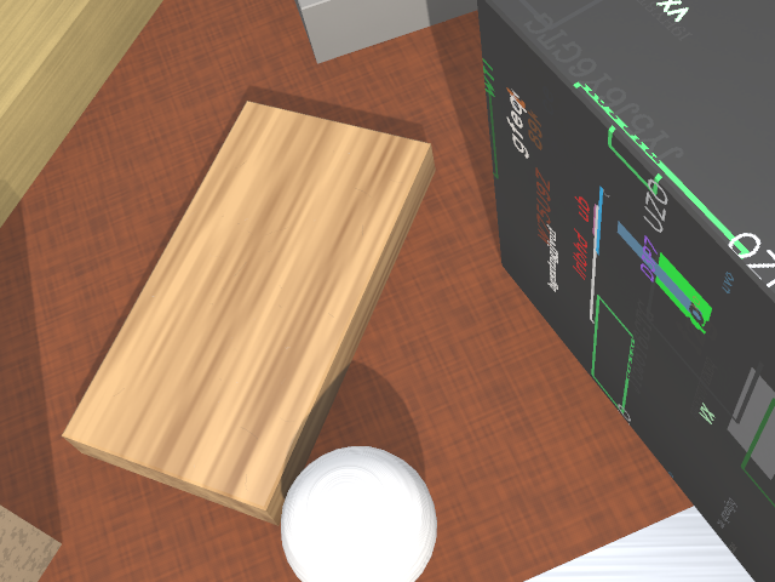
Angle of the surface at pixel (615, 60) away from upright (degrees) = 90
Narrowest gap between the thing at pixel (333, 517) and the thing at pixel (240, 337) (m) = 0.007
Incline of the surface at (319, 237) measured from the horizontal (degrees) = 0
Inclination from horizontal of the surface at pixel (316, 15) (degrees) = 90
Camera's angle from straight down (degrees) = 30
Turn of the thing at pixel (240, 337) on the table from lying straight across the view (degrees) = 68
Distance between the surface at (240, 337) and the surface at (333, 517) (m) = 0.077
